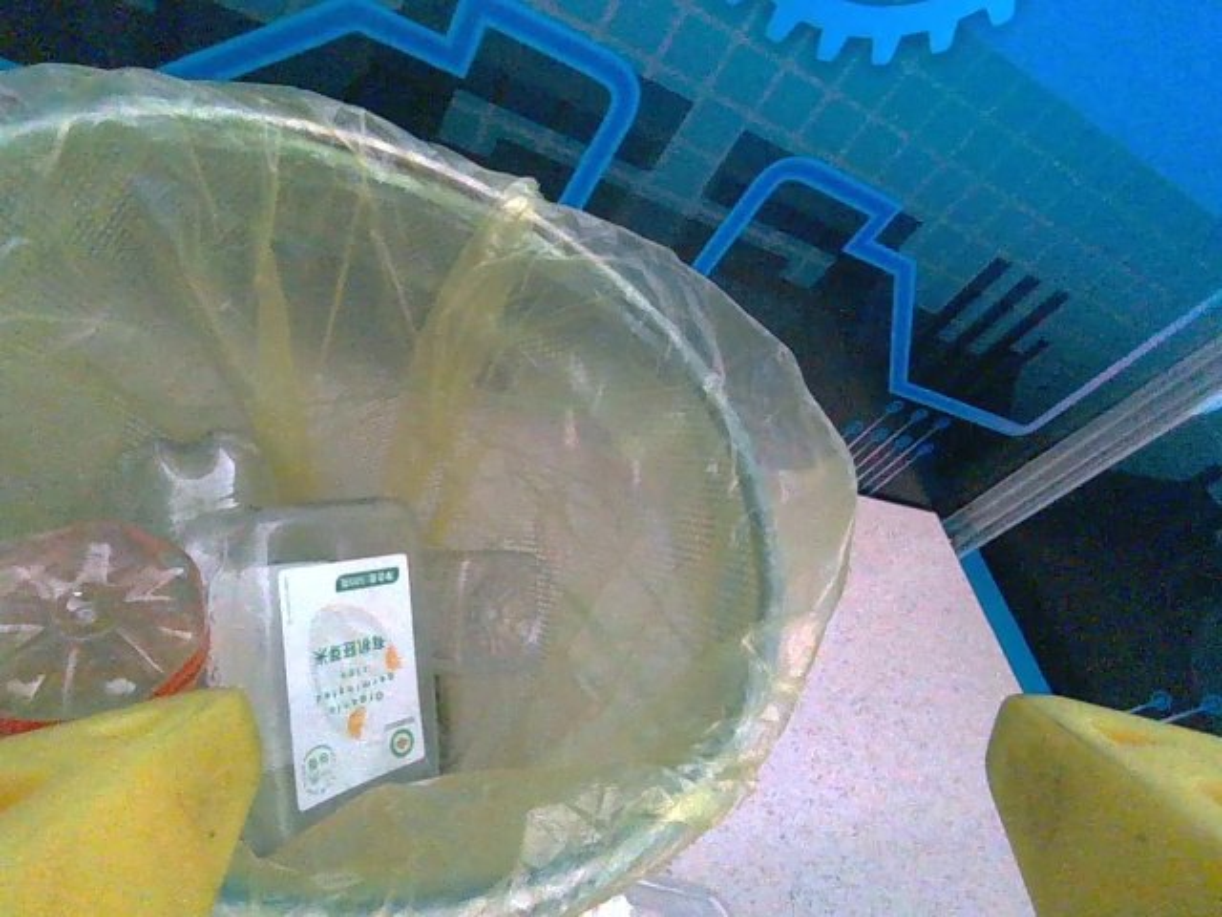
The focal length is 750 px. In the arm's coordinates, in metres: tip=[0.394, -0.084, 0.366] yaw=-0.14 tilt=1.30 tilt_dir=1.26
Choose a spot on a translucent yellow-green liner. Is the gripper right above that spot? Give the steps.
Translucent yellow-green liner: at (573, 404)
Spot straight below the gripper: (415, 877)
Gap right in the picture ~ 0.045 m
Gap up in the picture ~ 0.200 m
Picture right, in the arm's axes = (cos(yaw), sin(yaw)) = (cos(-0.14), sin(-0.14)) = (0.990, -0.140)
Picture up, in the arm's axes = (-sin(yaw), cos(yaw)) = (0.140, 0.990)
Move = gap right * picture right + gap up * picture up = 0.045 * (0.990, -0.140) + 0.200 * (0.140, 0.990) = (0.073, 0.192) m
Goal = tip + move = (0.394, -0.084) + (0.073, 0.192) = (0.467, 0.108) m
Length of the move = sqrt(0.073**2 + 0.192**2) = 0.205 m
Lined up (within 0.02 m)? 0.205 >= 0.02, so no
